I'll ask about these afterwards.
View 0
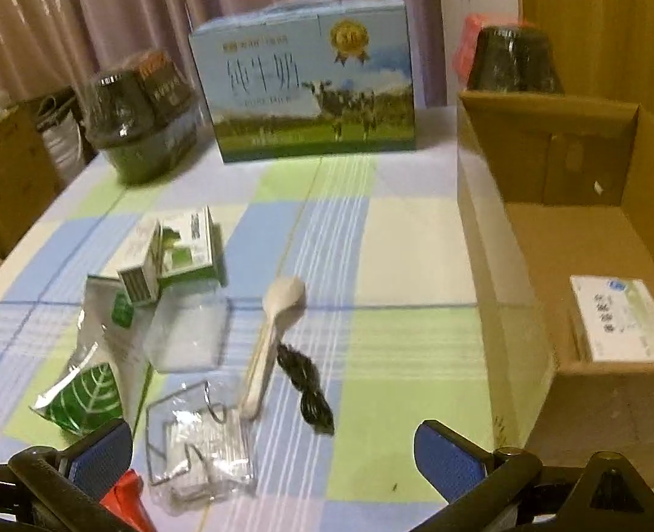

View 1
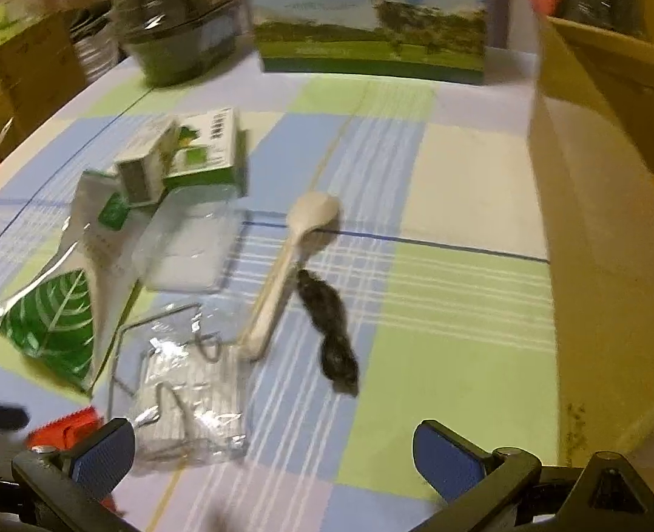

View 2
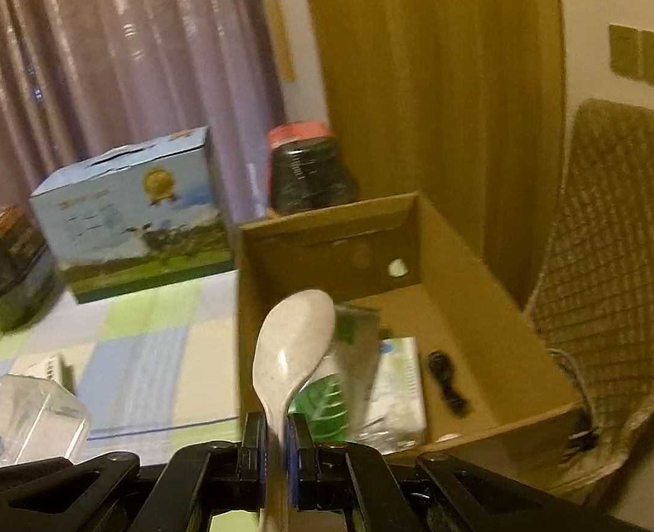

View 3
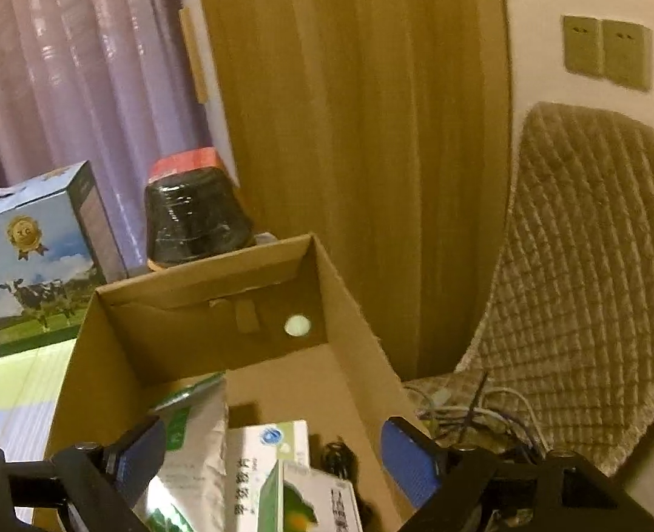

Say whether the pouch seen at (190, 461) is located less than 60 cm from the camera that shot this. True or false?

true

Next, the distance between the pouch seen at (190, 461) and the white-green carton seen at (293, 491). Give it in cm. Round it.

8 cm

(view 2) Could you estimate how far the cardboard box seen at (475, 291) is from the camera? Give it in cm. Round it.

41 cm

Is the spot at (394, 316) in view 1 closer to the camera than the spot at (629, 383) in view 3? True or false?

true

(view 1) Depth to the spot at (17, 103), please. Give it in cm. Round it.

97 cm

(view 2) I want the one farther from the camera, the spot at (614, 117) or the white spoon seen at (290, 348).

the spot at (614, 117)

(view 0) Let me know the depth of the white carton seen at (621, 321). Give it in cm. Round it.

29 cm

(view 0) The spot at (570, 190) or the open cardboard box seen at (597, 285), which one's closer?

the open cardboard box seen at (597, 285)

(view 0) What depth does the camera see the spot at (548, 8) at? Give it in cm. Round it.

58 cm

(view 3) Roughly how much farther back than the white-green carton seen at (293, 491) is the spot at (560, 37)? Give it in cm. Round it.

30 cm

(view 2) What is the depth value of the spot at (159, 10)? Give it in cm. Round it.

129 cm

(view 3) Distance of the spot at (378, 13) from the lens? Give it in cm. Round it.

63 cm

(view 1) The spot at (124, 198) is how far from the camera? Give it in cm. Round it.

31 cm

